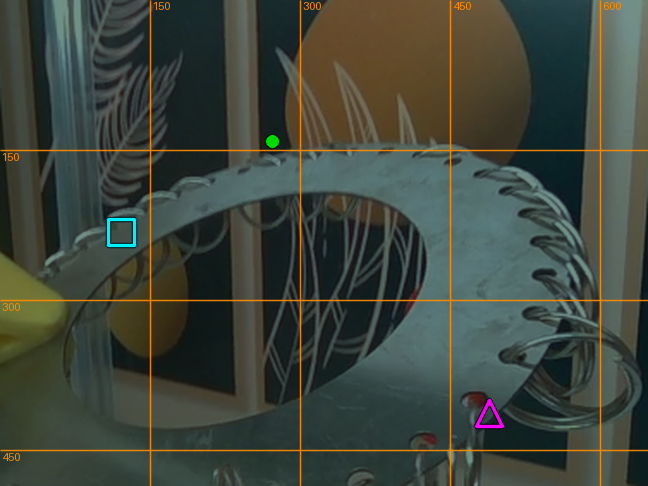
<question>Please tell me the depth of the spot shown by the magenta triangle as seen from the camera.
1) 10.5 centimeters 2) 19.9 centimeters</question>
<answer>1)</answer>
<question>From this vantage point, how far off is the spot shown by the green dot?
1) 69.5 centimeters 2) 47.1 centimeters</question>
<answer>1)</answer>
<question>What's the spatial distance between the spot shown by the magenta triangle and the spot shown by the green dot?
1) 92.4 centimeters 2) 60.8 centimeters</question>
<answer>2)</answer>
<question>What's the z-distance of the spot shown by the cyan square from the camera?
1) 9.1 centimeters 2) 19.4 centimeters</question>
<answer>2)</answer>
